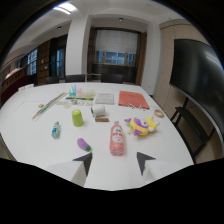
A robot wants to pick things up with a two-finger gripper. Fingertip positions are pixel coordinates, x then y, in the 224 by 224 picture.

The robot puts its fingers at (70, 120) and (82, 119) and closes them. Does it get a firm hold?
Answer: No

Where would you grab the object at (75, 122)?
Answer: [[70, 117], [83, 115]]

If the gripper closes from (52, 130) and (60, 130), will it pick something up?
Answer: Yes

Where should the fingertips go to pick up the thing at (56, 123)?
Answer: [[51, 131], [62, 130]]

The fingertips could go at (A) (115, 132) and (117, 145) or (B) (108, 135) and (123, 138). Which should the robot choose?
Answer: B

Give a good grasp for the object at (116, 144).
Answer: [[108, 138], [124, 138]]

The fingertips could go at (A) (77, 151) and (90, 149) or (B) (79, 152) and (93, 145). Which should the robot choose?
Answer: B

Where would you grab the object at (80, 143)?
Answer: [[78, 149], [88, 142]]

